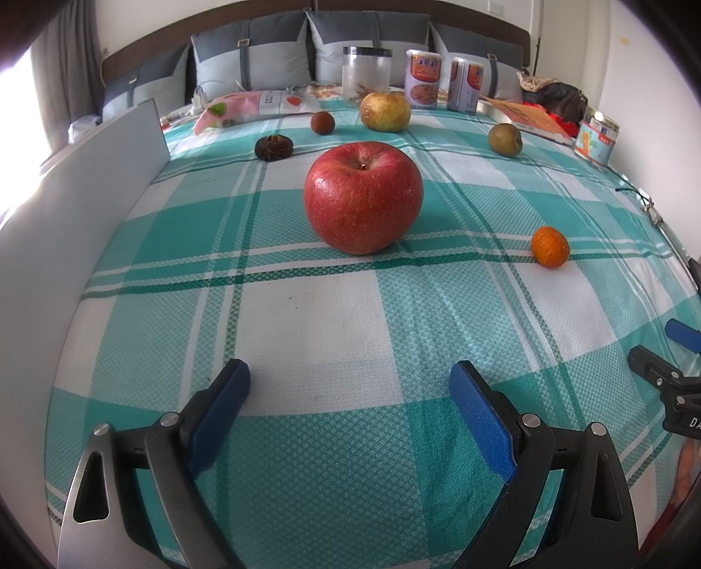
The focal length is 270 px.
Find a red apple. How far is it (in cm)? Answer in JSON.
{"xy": [364, 197], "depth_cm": 12.3}
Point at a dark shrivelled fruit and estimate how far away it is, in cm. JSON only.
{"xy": [274, 148], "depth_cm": 23.8}
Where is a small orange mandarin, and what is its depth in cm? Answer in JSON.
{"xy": [550, 246], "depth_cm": 14.5}
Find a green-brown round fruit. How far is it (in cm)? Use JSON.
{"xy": [505, 139], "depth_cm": 25.8}
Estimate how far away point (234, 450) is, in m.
0.09
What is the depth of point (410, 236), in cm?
16.9
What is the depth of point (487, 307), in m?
0.13
